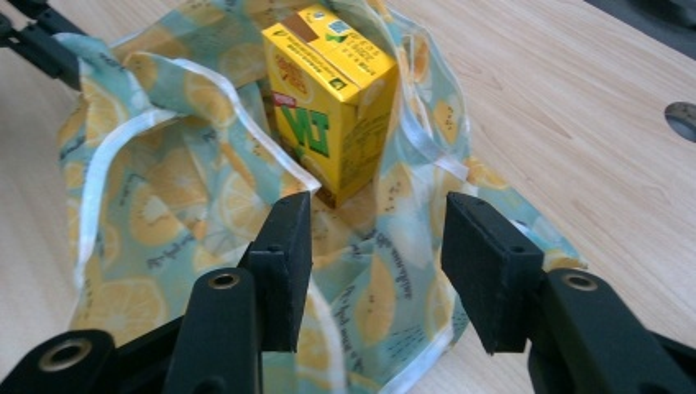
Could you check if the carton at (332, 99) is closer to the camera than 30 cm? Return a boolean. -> true
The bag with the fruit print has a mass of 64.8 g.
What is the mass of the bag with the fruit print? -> The bag with the fruit print has a mass of 64.8 g.
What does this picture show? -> A yellow carton sits in an open light-blue bag with a lemon print on a pale wood-grain surface, with black gripper fingers in front.
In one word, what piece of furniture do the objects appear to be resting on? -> Table
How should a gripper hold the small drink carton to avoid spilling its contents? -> Grip it gently by its sides without squeezing hard.
